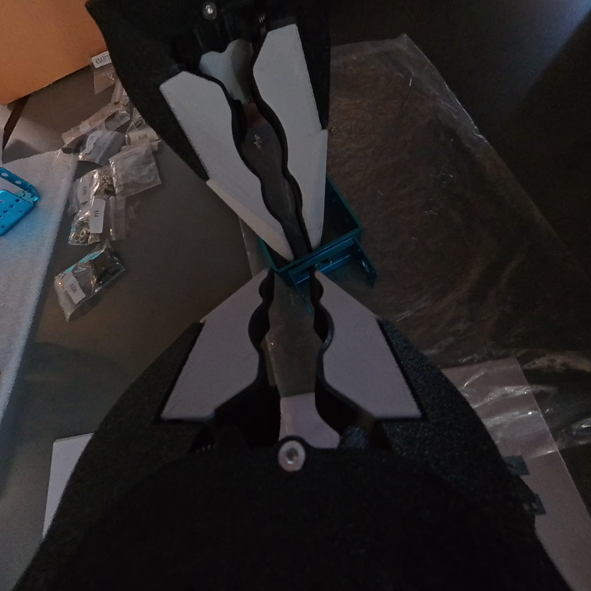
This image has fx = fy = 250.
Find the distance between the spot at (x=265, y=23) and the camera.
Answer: 10.6 centimetres
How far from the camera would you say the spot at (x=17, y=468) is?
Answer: 16.8 centimetres
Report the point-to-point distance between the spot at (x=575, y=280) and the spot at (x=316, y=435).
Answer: 16.0 centimetres
